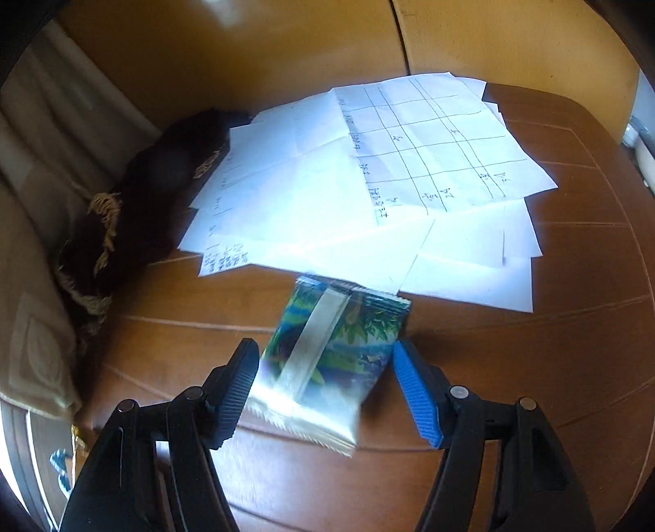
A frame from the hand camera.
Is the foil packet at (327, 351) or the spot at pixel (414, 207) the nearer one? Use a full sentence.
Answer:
In the comparison between the foil packet at (327, 351) and the spot at pixel (414, 207), the closer to the camera is the foil packet at (327, 351).
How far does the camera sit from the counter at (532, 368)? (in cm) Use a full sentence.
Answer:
The counter at (532, 368) sits 9.4 cm from the camera.
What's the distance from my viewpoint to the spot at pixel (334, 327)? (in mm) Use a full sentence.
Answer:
The distance from the camera to the spot at pixel (334, 327) is 128 mm.
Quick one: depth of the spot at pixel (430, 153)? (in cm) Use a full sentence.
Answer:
The estimated depth of the spot at pixel (430, 153) from the camera is 17.0 cm.
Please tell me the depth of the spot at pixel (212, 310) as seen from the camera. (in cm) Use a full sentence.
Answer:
Seen from the camera, the spot at pixel (212, 310) lies at a depth of 17.5 cm.
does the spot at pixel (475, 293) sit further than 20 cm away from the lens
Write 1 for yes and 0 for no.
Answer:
0
